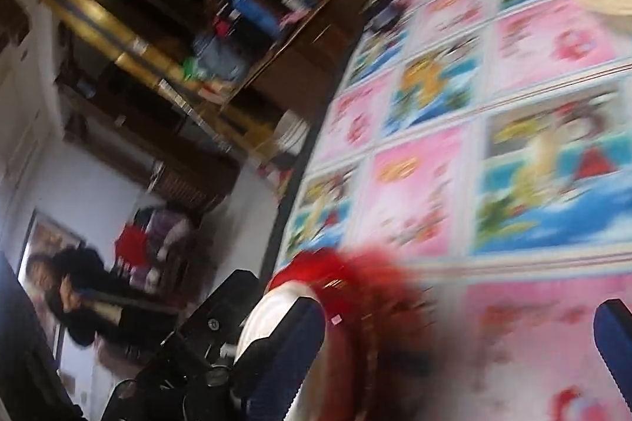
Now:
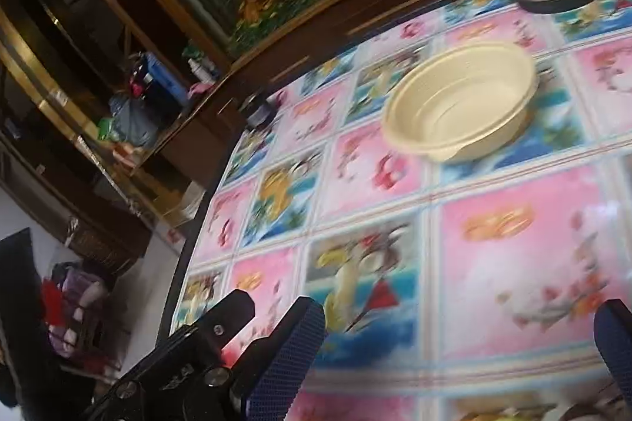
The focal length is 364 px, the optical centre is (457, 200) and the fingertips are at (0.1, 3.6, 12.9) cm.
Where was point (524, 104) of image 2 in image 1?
out of view
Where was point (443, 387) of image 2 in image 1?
out of view
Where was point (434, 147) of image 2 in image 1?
out of view
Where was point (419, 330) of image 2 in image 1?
out of view
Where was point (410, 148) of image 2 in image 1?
[615, 8]
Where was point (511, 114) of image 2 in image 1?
out of view
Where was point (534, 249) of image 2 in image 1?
out of view
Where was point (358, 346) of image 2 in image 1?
[568, 220]
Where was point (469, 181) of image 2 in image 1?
out of view
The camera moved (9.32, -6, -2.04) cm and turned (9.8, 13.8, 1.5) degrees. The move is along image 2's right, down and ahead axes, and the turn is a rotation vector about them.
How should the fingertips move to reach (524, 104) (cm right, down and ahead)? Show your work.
Match in image 1: out of view, so can't triangulate
Estimated depth ≈ 26.5 cm
Right of the camera ≈ 5.1 cm
Down from the camera ≈ -7.3 cm
Offset = (right, down, depth) − fingertips = (5.1, -7.3, 26.5) − (0.1, 3.6, 12.9) = (5.0, -10.9, 13.6) cm
Between the fingers? no
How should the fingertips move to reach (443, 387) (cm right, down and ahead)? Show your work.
Match in image 1: out of view, so can't triangulate
Estimated depth ≈ 21.2 cm
Right of the camera ≈ -0.8 cm
Down from the camera ≈ 12.0 cm
Offset = (right, down, depth) − fingertips = (-0.8, 12.0, 21.2) − (0.1, 3.6, 12.9) = (-0.9, 8.4, 8.3) cm
Between the fingers? no
